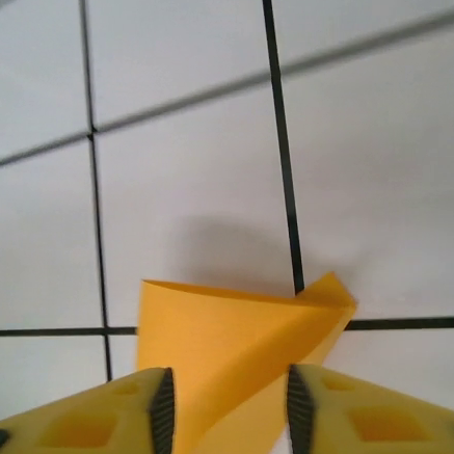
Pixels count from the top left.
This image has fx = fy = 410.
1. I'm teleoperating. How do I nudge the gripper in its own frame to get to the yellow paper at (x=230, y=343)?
Right: 0.1 cm / down: 2.7 cm / forward: 4.6 cm
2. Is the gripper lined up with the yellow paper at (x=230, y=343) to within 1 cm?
Nope
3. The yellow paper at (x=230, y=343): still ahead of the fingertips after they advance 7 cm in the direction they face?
Nope
